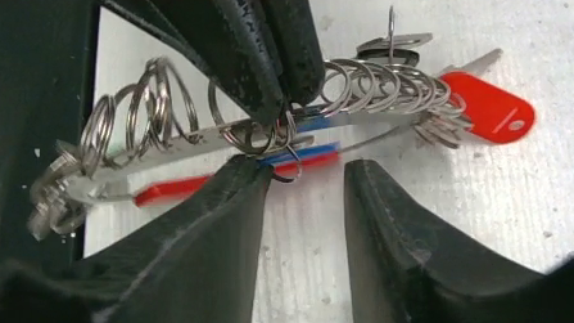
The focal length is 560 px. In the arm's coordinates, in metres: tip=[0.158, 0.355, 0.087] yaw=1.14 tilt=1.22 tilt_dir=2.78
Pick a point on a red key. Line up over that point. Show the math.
Red key: at (500, 113)
Where the gripper would land: (346, 217)
Offset right in the picture ≈ 0.064 m
Offset up in the picture ≈ 0.037 m
Picture right, in the arm's axes = (cos(yaw), sin(yaw)) = (cos(1.14), sin(1.14)) = (0.418, 0.909)
Picture up, in the arm's axes = (-sin(yaw), cos(yaw)) = (-0.909, 0.418)
Move = offset right × picture right + offset up × picture up = 0.064 × (0.418, 0.909) + 0.037 × (-0.909, 0.418) = (-0.007, 0.074) m
Target = tip + move = (0.158, 0.355) + (-0.007, 0.074) = (0.151, 0.429) m
Length of the move = √((-0.007)² + 0.074²) = 0.074 m
Lined up before the move (within 0.02 m)? 0.074 ≥ 0.02, so no
